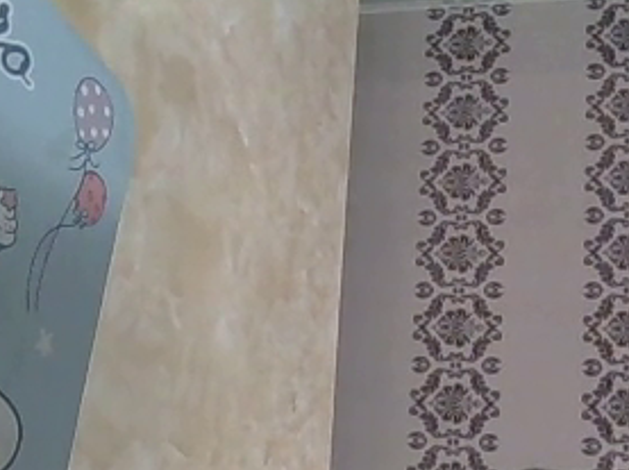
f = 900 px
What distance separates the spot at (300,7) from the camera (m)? 0.584 m
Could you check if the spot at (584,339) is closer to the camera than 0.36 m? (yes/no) no
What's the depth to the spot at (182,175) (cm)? 42.6 cm
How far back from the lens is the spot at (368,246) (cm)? 73.2 cm
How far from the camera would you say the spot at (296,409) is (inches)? 21.9 in
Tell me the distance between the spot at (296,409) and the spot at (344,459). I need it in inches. 6.0 in
